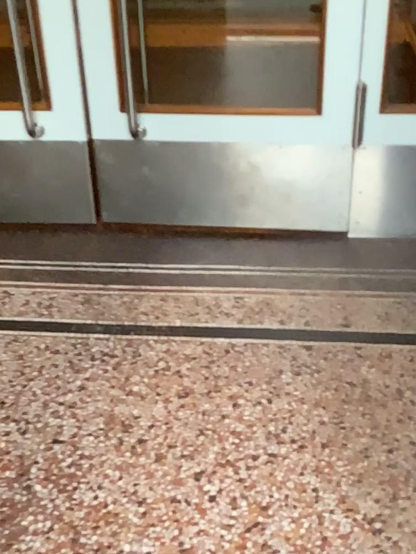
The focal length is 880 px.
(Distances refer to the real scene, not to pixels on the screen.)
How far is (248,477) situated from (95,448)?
14.7 inches

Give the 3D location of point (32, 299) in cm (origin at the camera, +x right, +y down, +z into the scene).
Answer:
(-52, 7, 262)

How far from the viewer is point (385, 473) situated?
1.95 metres

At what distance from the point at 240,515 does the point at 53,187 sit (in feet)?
4.84

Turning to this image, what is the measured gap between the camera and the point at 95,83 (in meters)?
2.75

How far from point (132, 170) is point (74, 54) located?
413mm

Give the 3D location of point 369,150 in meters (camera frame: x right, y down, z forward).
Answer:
(0.50, -0.39, 2.75)

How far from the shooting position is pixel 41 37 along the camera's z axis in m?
2.67

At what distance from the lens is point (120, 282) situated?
106 inches

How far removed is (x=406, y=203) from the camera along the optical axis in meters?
2.83

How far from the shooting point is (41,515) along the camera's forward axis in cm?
188

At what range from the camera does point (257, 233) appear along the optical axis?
292 centimetres

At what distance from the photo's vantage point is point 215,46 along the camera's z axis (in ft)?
15.3

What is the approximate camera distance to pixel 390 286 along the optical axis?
8.64 ft

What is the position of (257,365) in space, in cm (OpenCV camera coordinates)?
(13, 24, 232)
